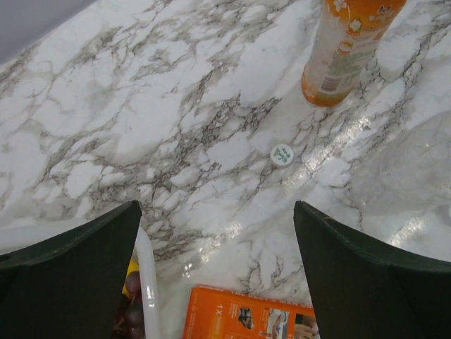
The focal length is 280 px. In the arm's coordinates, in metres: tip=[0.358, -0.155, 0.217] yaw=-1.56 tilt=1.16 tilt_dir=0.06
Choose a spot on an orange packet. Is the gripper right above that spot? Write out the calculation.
Orange packet: pixel (220, 313)
Going straight down, the gripper lands at: (238, 232)
Gap right in the picture ~ -0.019 m
Gap up in the picture ~ -0.088 m
Picture right, in the arm's axes = (cos(yaw), sin(yaw)) = (cos(-1.56), sin(-1.56)) = (0.011, -1.000)
Picture up, in the arm's axes = (-sin(yaw), cos(yaw)) = (1.000, 0.011)
Move = gap right * picture right + gap up * picture up = -0.019 * (0.011, -1.000) + (-0.088) * (1.000, 0.011) = (-0.088, 0.018) m
Goal = tip + move = (0.358, -0.155) + (-0.088, 0.018) = (0.270, -0.137) m
Distance to move = sqrt((-0.088)**2 + 0.018**2) = 0.090 m
Lined up (within 0.02 m)? 0.090 >= 0.02, so no
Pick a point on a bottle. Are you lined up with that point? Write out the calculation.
Bottle: pixel (353, 25)
Going straight down, the gripper lands at: (238, 232)
Gap right in the picture ~ 0.107 m
Gap up in the picture ~ 0.156 m
Picture right, in the arm's axes = (cos(yaw), sin(yaw)) = (cos(-1.56), sin(-1.56)) = (0.011, -1.000)
Picture up, in the arm's axes = (-sin(yaw), cos(yaw)) = (1.000, 0.011)
Move = gap right * picture right + gap up * picture up = 0.107 * (0.011, -1.000) + 0.156 * (1.000, 0.011) = (0.157, -0.105) m
Goal = tip + move = (0.358, -0.155) + (0.157, -0.105) = (0.515, -0.260) m
Distance to move = sqrt(0.157**2 + (-0.105)**2) = 0.189 m
Lined up (within 0.02 m)? 0.189 >= 0.02, so no
